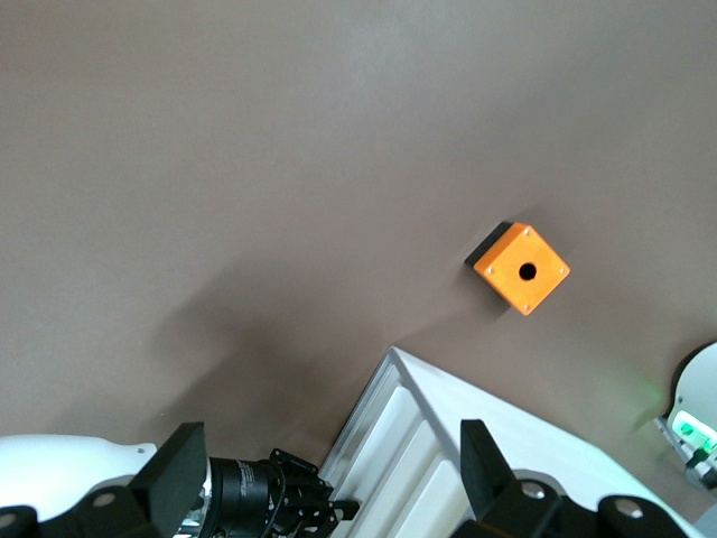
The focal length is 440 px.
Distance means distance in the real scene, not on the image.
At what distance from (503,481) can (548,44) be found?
52.5 centimetres

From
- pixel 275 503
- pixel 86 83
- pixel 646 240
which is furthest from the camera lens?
pixel 646 240

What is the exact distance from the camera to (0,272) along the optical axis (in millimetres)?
478

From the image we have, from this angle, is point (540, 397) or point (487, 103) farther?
point (540, 397)

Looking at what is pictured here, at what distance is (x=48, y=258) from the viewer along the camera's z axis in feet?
1.57

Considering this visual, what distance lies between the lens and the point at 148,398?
0.53 meters

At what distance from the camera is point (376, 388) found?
1.742 feet

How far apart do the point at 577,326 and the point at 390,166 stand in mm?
330

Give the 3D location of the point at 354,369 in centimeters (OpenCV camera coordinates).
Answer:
(-0.8, 12.5, 55.1)

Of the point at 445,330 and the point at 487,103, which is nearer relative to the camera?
the point at 487,103

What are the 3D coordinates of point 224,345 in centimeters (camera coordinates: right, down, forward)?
(-16.6, 9.1, 52.5)

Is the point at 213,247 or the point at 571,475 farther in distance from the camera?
the point at 213,247

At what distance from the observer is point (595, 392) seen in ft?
1.98

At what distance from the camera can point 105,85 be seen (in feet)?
1.48

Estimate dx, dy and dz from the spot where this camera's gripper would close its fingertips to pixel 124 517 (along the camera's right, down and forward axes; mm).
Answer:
(-42, -5, -68)

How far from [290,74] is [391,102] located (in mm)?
115

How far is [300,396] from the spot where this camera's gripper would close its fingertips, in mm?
405

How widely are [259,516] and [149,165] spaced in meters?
0.37

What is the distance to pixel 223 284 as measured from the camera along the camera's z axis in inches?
20.04

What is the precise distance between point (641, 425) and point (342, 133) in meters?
0.59

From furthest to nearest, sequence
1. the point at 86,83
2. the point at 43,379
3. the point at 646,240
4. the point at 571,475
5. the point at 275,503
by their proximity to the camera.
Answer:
the point at 646,240 → the point at 43,379 → the point at 86,83 → the point at 571,475 → the point at 275,503

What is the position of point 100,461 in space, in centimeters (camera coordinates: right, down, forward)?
(-18.2, 13.3, 29.9)

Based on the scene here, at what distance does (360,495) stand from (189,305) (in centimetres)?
28.9

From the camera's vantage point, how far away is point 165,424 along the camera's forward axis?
53.7 centimetres

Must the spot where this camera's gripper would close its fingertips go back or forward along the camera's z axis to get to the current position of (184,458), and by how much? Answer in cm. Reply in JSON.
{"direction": "back", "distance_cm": 3.2}

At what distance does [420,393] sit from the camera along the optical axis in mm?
413

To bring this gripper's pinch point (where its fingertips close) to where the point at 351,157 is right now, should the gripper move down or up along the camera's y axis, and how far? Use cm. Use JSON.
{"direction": "up", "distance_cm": 18.9}
